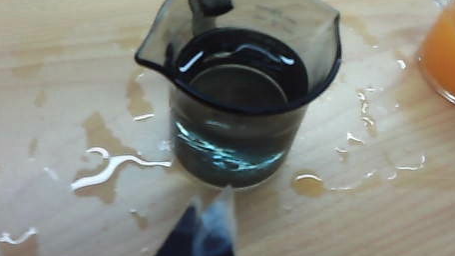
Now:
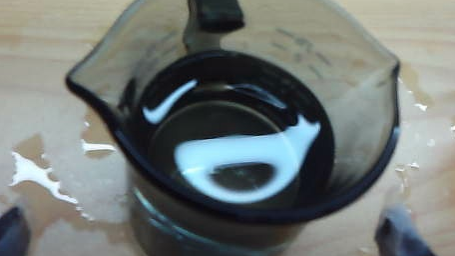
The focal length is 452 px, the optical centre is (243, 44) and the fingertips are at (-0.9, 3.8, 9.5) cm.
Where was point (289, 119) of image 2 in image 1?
[274, 66]
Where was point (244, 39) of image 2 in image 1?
[234, 17]
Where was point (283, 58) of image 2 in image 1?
[263, 25]
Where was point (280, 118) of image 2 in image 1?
[268, 67]
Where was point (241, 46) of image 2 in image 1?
[233, 23]
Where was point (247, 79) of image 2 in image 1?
[240, 45]
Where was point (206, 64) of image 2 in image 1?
[211, 39]
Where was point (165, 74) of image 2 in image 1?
[185, 49]
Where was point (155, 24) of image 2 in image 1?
[176, 16]
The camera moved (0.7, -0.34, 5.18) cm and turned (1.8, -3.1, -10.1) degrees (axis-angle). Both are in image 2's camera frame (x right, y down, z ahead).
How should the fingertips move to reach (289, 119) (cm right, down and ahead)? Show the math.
Same point in image 1: (274, 66)
Lens distortion: small
Without the rotation = (274, 66) rotated by (-1.8, 3.1, 10.1) degrees = (293, 88)
Shift in y = 88 - 119 = -31 px
Pixels from centre = 88 - 44 = 44 px
Depth = (focal length * move down - pixels from centre * move ahead) / shift = (452 * (-0.34) - 44 * 5.18) / (-31) = (-153.68 - 227.92) / (-31) = -381.6 / (-31) = 12.3 cm
Right of the camera = (x - centre x) * depth / focal length = (289 - 243) * 12.3 / 452 = 1.3 cm
Down from the camera = (y - centre y) * depth / focal length = (119 - 44) * 12.3 / 452 = 2.0 cm
From the fingertips = (right, down, depth) - fingertips = (1.3, 2.0, 12.3) - (-0.9, 3.8, 9.5) = (2.2, -1.8, 2.8) cm
Would closing now pinch that exact spot? no
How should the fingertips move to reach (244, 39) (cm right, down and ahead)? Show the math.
Same point in image 1: (234, 17)
Lens distortion: small
Without the rotation = (234, 17) rotated by (-1.8, 3.1, 10.1) degrees = (262, 32)
Shift in x = 262 - 244 = 18 px
Pixels from centre = 262 - 243 = 19 px
Depth = (focal length * move right - pixels from centre * move ahead) / shift = (452 * 0.7 - 19 * 5.18) / 18 = (316.4 - 98.42) / 18 = 217.98 / 18 = 12.1 cm
Right of the camera = (x - centre x) * depth / focal length = (244 - 243) * 12.1 / 452 = 0.0 cm
Down from the camera = (y - centre y) * depth / focal length = (39 - 44) * 12.1 / 452 = -0.1 cm
From the fingertips = (right, down, depth) - fingertips = (0.0, -0.1, 12.1) - (-0.9, 3.8, 9.5) = (0.9, -3.9, 2.6) cm
Would closing now pinch that exact spot? no
